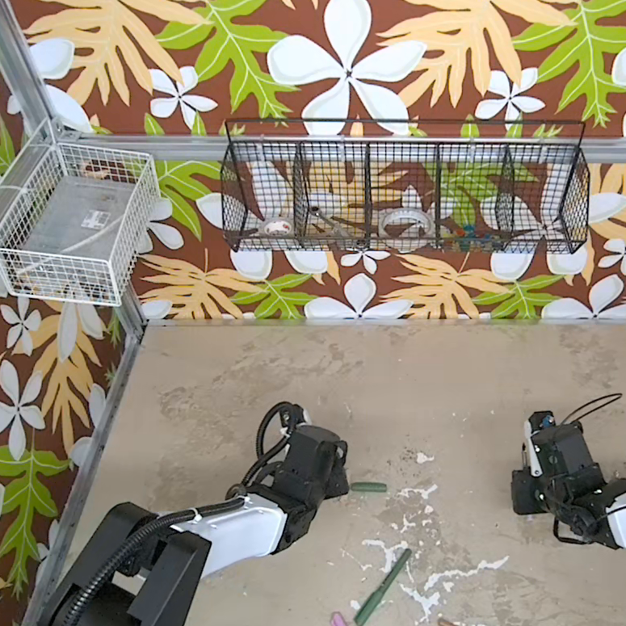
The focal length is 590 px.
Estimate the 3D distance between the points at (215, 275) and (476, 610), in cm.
78.9
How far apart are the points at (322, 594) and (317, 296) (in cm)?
59.7
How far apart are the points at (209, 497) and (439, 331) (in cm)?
55.7
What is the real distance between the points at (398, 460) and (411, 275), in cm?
38.3
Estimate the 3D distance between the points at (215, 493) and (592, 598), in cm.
61.6
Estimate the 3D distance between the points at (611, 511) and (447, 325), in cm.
67.4
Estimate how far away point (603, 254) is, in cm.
113.7
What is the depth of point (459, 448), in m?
1.046
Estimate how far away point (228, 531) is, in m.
0.568
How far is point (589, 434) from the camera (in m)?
1.061
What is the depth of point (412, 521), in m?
0.949
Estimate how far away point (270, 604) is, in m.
0.866
